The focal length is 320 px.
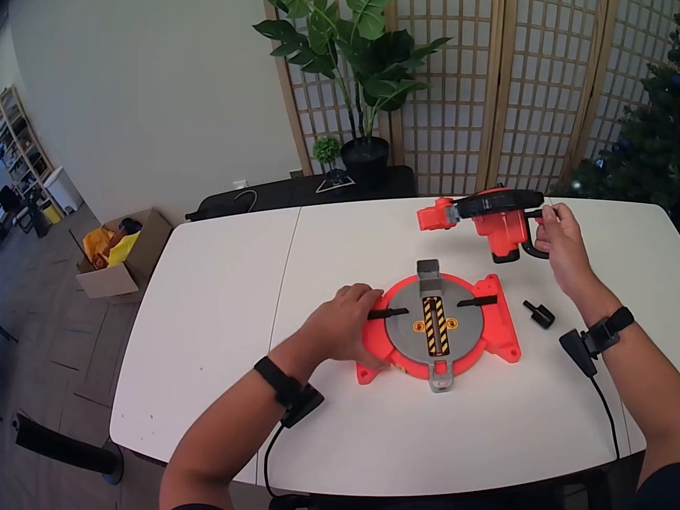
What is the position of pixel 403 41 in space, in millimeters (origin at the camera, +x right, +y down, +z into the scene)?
(173, -744, 924)

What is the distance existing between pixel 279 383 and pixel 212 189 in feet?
4.509

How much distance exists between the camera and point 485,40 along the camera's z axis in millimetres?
872

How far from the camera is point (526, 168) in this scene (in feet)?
4.029

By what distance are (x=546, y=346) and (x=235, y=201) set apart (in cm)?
132.2

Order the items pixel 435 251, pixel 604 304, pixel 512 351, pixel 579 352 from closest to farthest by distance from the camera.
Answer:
pixel 604 304 → pixel 579 352 → pixel 512 351 → pixel 435 251

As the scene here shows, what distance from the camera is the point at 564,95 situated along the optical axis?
0.938 metres

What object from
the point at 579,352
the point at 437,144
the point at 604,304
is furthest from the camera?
the point at 437,144

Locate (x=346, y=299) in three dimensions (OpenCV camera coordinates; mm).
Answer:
(9, 64, 464)

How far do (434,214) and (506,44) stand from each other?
0.881 m

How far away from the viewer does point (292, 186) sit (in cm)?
144.6

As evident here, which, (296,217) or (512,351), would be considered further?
(296,217)

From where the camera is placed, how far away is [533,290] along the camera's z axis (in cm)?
48.8

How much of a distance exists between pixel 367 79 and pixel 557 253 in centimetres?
82.7

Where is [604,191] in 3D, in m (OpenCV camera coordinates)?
(0.927, -0.260, 0.857)

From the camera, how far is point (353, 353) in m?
0.435

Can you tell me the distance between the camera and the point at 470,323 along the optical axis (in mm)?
452

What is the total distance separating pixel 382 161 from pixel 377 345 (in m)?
0.884

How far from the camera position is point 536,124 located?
3.463 ft

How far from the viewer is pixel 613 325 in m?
0.270

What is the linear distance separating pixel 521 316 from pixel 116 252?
1.864m

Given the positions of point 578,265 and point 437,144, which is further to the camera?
point 437,144
